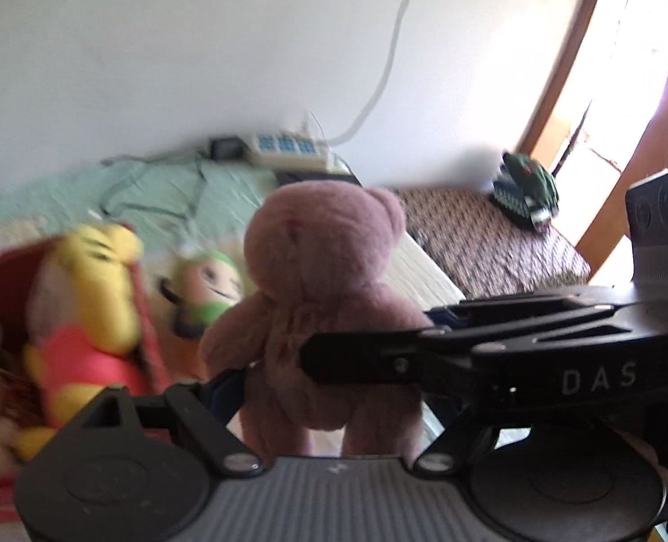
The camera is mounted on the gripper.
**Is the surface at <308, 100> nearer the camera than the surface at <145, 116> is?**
nope

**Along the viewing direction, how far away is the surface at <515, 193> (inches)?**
roughly 41.1 inches

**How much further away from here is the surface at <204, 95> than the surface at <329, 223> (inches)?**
roughly 17.4 inches

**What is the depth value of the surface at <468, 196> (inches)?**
roughly 43.3 inches

